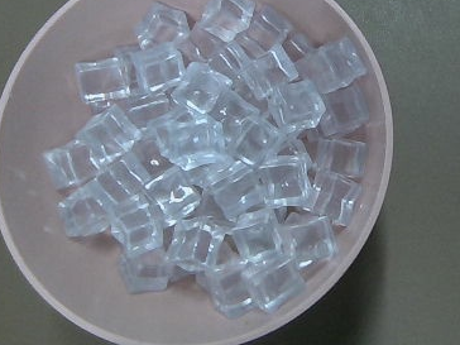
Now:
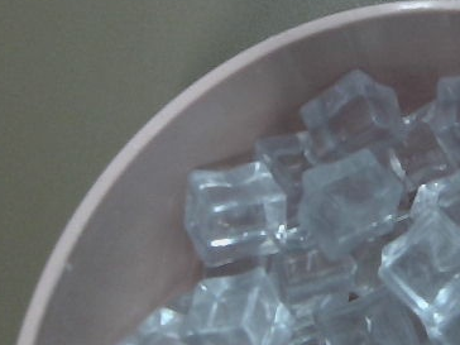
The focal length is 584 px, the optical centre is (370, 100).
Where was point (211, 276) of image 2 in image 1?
[94, 115]
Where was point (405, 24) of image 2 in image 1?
out of view
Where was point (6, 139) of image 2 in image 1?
out of view
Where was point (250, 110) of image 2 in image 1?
[97, 27]
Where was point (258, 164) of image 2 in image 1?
[112, 59]
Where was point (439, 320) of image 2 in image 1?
[200, 112]
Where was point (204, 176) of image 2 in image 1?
[81, 65]
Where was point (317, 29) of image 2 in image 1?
out of view
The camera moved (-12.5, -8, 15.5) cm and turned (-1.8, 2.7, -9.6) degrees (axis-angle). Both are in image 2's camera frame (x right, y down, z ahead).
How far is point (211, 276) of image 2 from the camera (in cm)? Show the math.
Match in image 1: (94, 115)
Lens distortion: small
Without the rotation = (94, 115) rotated by (1.8, -2.7, 9.6) degrees = (62, 47)
Parallax in y = 47 - 276 = -229 px
Pixels from centre = 47 - 100 = -53 px
Depth = (focal length * move down - pixels from centre * move ahead) / parallax = (584 * (-8) - (-53) * 15.5) / (-229) = (-4672 - (-821.5)) / (-229) = -3850.5 / (-229) = 16.8 cm
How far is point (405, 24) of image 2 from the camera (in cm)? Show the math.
Match in image 1: out of view, so can't triangulate
Depth by eye: about 15.3 cm
